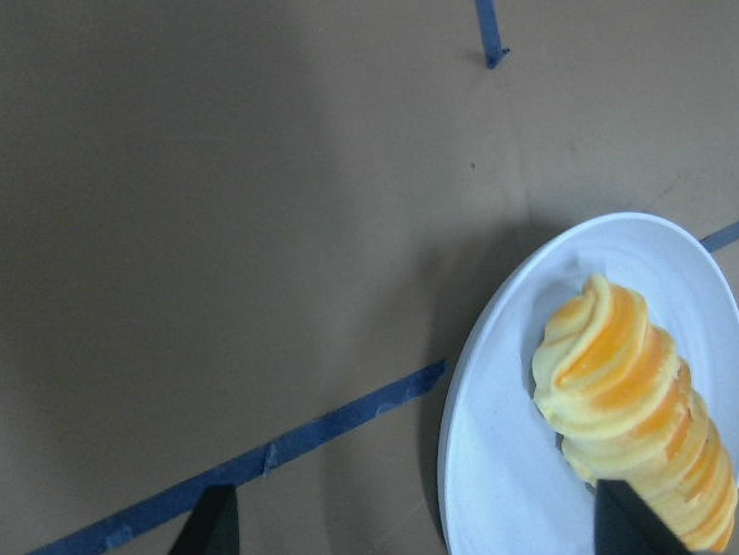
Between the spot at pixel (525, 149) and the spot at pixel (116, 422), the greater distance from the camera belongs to the spot at pixel (525, 149).
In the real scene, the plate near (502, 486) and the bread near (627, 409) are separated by 6cm, point to point.
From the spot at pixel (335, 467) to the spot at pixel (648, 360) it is 13cm.
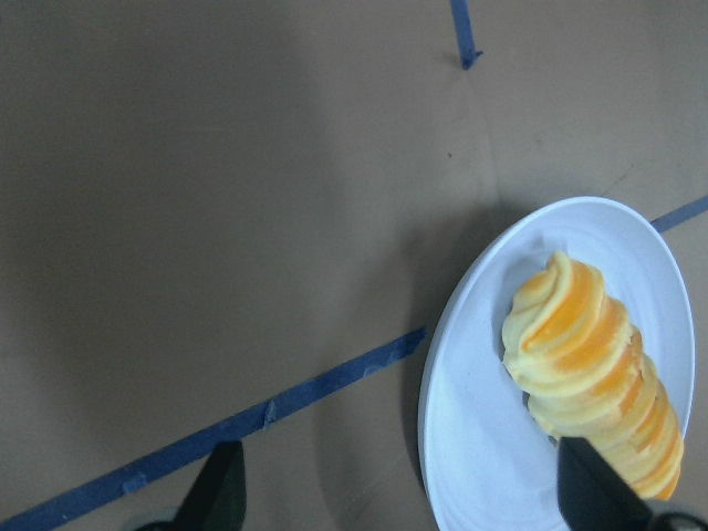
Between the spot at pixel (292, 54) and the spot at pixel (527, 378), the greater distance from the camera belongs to the spot at pixel (527, 378).
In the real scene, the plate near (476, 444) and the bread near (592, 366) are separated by 7cm, point to point.
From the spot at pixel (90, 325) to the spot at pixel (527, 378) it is 18cm.
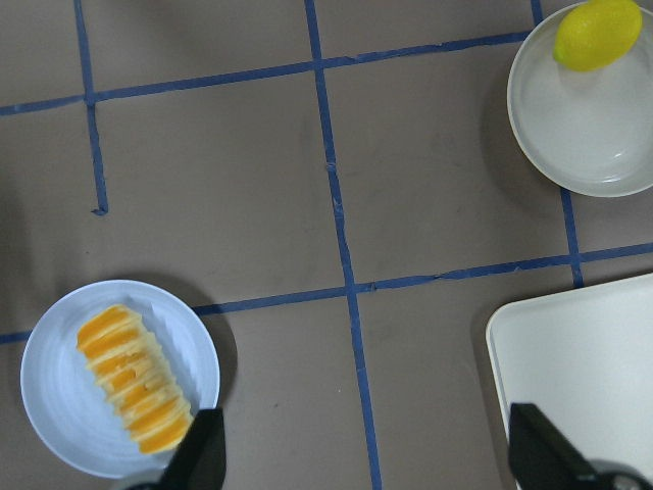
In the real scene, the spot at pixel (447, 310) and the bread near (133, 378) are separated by 32cm, point to point.
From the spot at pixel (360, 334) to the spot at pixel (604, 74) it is 37cm.
